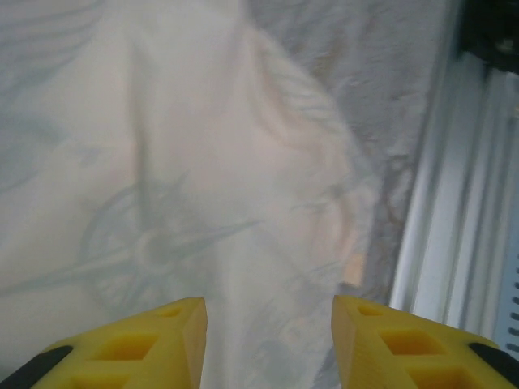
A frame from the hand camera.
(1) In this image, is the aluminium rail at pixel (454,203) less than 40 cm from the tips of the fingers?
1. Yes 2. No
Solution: 1
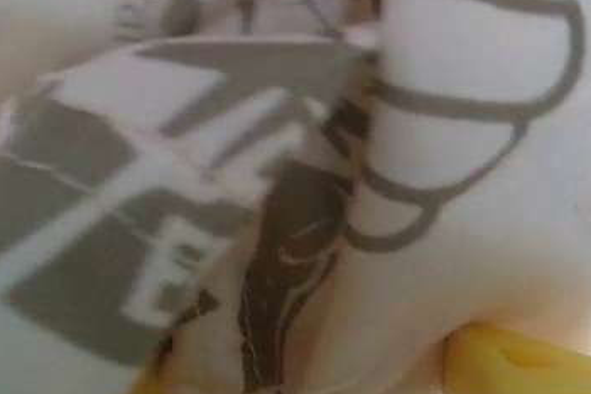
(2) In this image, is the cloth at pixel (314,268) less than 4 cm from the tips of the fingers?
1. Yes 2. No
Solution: 1
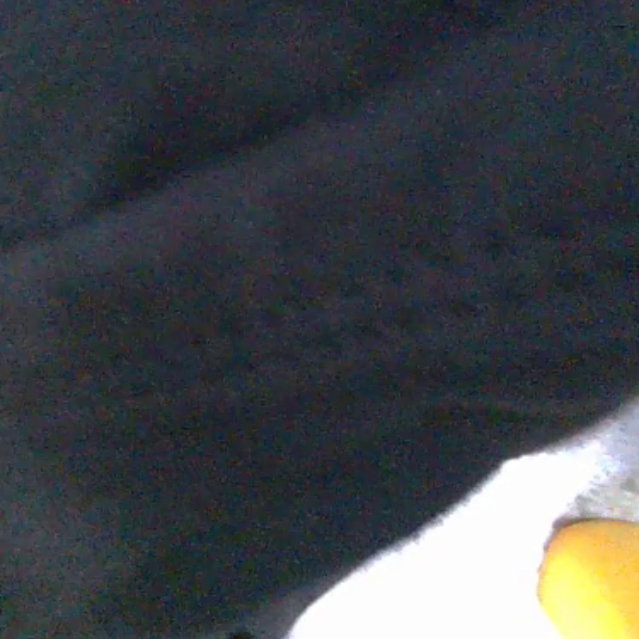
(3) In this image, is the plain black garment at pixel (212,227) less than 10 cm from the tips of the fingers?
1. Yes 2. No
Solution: 1
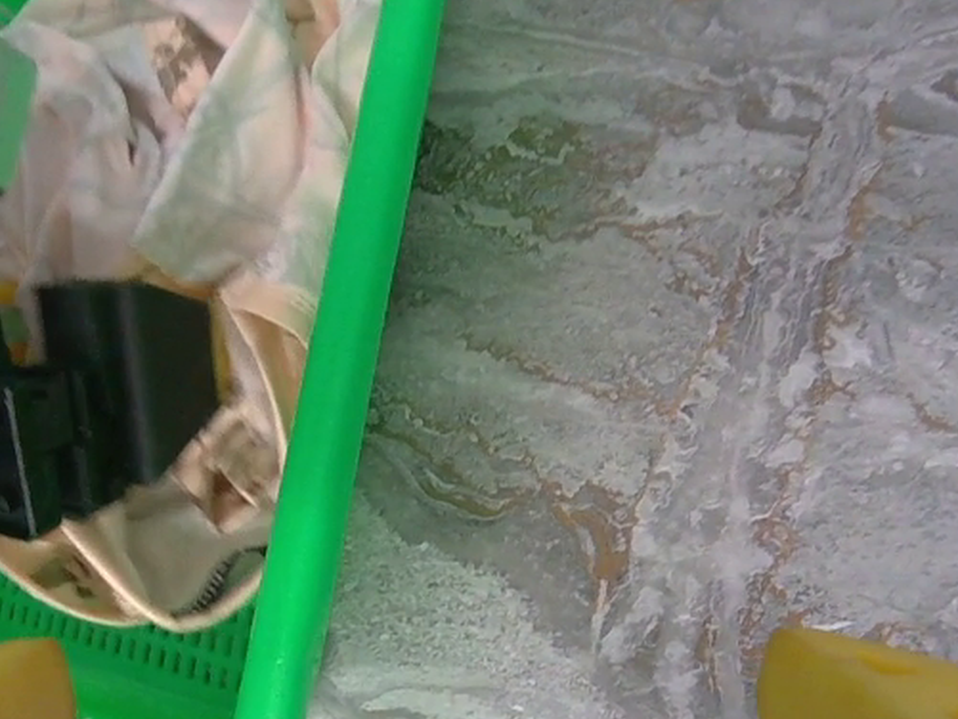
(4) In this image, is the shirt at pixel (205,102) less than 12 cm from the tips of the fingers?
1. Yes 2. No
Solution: 2
